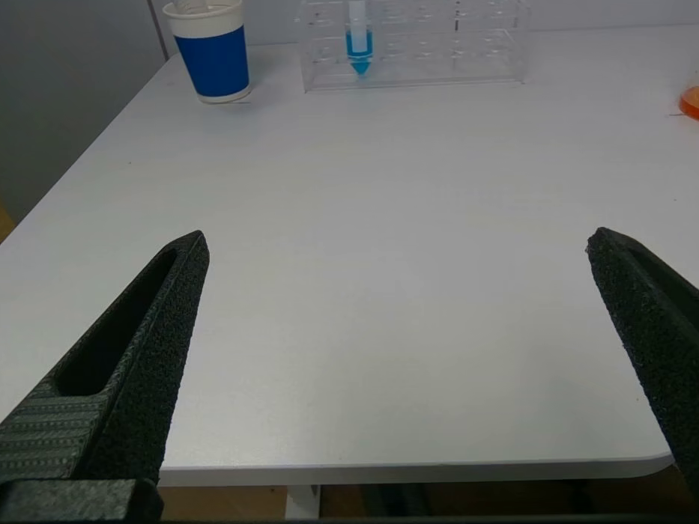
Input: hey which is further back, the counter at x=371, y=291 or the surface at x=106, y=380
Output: That would be the counter at x=371, y=291.
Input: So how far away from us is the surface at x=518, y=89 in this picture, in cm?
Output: Around 50 centimetres.
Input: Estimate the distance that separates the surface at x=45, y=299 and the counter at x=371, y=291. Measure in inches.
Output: Just about 8 inches.
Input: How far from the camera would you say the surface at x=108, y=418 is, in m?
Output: Its depth is about 0.07 metres.
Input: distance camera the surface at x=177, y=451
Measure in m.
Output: Close to 0.23 metres.
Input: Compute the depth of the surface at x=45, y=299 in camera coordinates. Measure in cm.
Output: I'd say 31 centimetres.
